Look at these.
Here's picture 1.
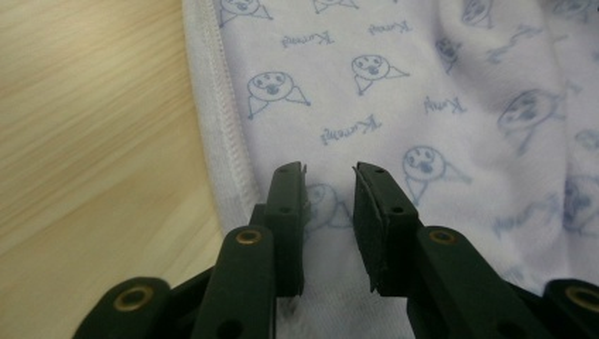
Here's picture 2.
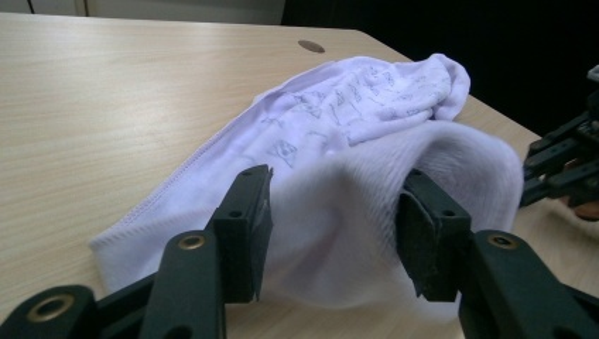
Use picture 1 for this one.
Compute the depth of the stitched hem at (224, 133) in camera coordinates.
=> 11.1 cm
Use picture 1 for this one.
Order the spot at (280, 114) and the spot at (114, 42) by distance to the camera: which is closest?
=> the spot at (280, 114)
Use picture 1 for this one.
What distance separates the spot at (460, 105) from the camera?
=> 15.6 cm
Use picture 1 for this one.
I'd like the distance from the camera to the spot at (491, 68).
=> 15.9 cm
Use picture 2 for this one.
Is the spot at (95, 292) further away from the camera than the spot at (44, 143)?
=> no
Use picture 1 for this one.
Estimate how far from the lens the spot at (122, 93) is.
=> 13.1 cm
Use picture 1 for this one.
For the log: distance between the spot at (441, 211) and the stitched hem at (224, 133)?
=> 8.4 cm
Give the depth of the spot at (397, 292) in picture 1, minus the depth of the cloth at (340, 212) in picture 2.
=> -3.0 cm
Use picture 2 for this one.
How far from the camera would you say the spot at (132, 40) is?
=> 35.6 cm
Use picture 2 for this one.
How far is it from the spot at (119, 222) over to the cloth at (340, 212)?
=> 13.8 cm
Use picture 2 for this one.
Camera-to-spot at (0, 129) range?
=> 21.0 cm
